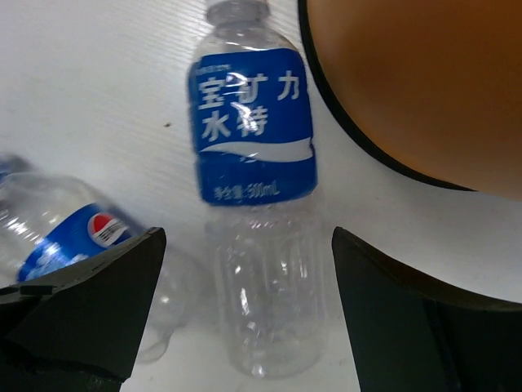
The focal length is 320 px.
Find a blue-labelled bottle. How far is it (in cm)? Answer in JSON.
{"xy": [250, 116], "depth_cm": 13.8}
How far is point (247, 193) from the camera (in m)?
0.144
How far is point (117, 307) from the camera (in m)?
0.103
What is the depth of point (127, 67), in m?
0.193
